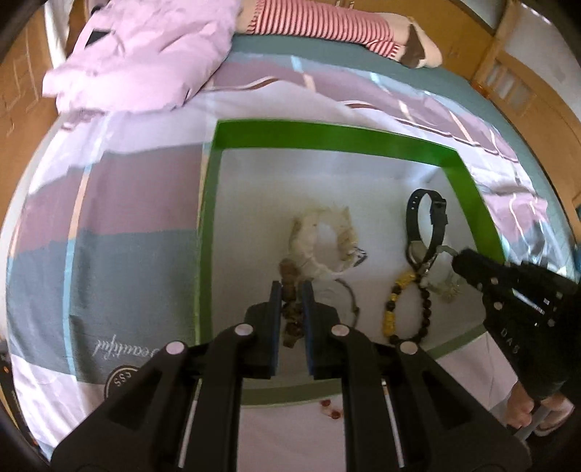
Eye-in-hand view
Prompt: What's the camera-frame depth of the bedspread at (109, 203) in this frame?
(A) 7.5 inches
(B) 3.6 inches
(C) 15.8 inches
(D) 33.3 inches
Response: A

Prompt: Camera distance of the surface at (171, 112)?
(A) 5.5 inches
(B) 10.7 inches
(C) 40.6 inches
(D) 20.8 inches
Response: B

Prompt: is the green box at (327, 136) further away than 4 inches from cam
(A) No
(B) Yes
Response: B

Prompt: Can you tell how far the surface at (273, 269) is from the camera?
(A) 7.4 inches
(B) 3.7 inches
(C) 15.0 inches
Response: A

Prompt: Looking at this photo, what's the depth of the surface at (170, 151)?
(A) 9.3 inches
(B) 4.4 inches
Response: A

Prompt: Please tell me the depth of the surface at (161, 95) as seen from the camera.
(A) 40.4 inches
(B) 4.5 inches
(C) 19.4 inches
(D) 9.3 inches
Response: D

